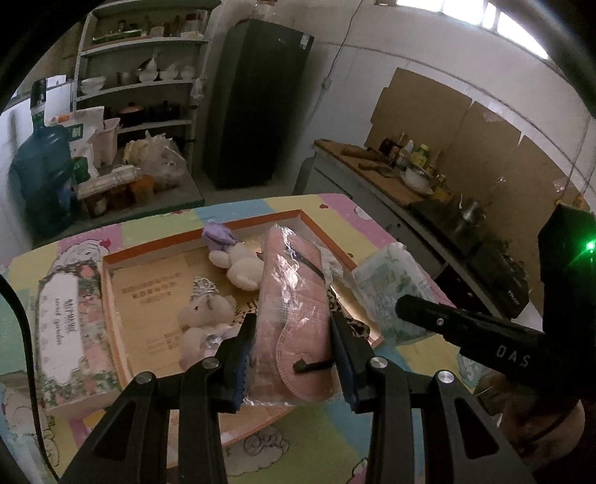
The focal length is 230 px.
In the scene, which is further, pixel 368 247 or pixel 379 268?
pixel 368 247

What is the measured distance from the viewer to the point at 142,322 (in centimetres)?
19.2

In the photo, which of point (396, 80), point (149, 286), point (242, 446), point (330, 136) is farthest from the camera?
point (330, 136)

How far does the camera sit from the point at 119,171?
24.98 inches

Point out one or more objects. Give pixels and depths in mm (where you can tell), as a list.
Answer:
- kitchen counter (391, 175): 986 mm
- dark fridge (257, 104): 1415 mm
- orange-rimmed cardboard tray (149, 287): 221 mm
- blue water jug (41, 179)
- floral tissue box (67, 317)

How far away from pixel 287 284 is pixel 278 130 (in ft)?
6.360

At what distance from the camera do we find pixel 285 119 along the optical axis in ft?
5.408

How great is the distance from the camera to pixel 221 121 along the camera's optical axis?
1.417 metres

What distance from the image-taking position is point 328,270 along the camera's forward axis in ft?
0.873

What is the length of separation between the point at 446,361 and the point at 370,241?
25.0 centimetres

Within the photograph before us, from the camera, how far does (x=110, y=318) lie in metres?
0.160

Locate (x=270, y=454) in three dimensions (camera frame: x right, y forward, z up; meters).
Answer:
(-0.021, 0.145, -0.168)

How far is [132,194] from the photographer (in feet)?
2.197

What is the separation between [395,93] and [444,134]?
42.2 cm

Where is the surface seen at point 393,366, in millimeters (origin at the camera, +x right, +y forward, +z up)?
(36, 72, -39)

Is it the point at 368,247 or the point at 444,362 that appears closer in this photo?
the point at 444,362

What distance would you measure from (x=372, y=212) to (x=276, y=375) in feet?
3.060

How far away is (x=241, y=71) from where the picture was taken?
114.6 centimetres
